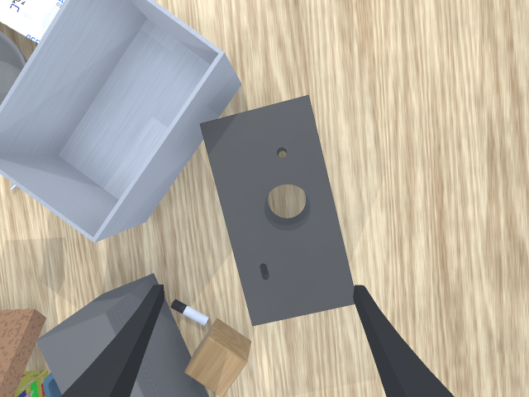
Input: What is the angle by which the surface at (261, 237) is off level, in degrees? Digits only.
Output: 0
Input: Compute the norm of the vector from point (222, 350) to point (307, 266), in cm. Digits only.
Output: 13
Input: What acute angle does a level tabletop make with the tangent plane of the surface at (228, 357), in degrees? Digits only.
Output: 2
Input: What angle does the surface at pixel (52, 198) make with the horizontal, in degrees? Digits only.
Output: 90
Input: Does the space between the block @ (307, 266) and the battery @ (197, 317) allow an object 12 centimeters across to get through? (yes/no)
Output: no
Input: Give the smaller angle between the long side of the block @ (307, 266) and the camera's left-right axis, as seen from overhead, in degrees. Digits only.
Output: 76
